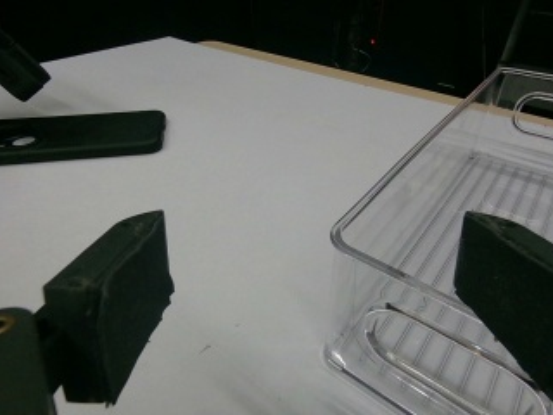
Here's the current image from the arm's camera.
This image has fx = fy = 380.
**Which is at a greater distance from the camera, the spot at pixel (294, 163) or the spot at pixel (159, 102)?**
The spot at pixel (159, 102).

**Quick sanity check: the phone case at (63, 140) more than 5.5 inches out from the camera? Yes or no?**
Yes

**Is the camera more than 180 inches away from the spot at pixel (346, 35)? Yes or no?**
No

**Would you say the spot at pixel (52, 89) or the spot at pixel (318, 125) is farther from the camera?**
It's the spot at pixel (52, 89).

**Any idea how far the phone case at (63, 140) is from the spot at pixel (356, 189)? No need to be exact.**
Around 10 inches, point to point.

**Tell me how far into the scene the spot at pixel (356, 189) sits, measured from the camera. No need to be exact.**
It's about 11 inches away.

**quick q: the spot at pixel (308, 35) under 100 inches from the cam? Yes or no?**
Yes

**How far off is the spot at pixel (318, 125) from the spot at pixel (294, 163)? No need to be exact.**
I'd say 3 inches.

